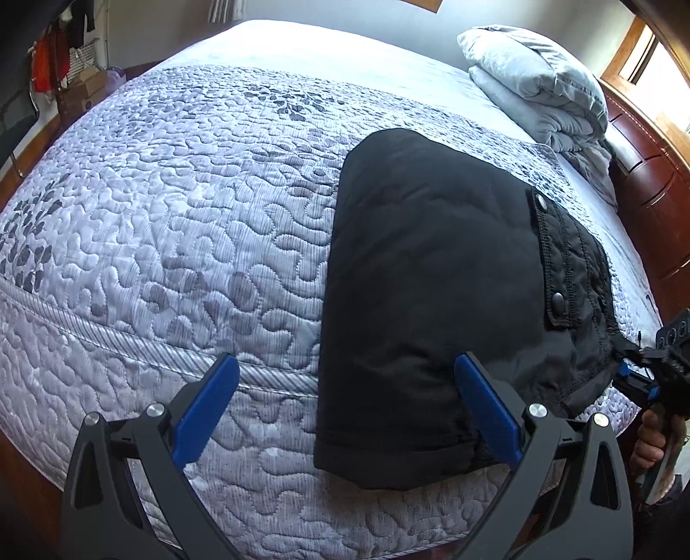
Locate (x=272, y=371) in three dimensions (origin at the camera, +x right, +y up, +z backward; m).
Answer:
(-0.049, -0.058, -0.164)

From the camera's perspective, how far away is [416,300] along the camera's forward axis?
0.136 m

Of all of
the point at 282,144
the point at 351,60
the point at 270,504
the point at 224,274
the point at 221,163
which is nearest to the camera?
the point at 270,504

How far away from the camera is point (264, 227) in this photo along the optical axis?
0.210 m

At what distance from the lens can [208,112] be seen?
0.293 metres

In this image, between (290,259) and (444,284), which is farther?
(290,259)

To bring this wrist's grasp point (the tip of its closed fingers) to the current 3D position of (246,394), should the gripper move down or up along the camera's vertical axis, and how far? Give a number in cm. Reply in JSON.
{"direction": "down", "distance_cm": 3.7}

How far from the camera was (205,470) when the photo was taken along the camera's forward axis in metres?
0.117

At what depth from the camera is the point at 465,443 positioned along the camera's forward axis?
11.4 cm

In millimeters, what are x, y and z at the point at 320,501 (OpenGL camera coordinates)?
(-17, -139, -127)

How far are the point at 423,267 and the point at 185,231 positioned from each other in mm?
186

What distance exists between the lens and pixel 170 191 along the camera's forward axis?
204 millimetres

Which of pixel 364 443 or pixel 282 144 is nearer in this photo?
pixel 364 443

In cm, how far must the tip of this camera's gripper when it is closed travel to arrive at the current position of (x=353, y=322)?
1.7

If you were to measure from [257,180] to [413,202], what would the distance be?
0.162 metres

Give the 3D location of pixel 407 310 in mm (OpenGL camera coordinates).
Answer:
(31, -14, -134)

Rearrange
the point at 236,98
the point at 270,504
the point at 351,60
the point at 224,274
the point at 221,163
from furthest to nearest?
the point at 351,60, the point at 236,98, the point at 221,163, the point at 224,274, the point at 270,504

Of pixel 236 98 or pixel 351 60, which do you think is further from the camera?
pixel 351 60

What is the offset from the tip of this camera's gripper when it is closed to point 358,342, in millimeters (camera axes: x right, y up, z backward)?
(6, 4, -5)

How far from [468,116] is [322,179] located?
615 mm

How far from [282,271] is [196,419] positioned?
5.38 inches

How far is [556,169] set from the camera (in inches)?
22.47

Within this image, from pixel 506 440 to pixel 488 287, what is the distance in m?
0.099

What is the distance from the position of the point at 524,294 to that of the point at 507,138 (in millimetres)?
694

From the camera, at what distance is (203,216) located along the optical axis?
0.200 m

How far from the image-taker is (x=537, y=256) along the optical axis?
0.165 metres

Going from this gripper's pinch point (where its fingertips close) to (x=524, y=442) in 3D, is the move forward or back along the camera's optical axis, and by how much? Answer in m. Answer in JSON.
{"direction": "back", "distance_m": 0.073}
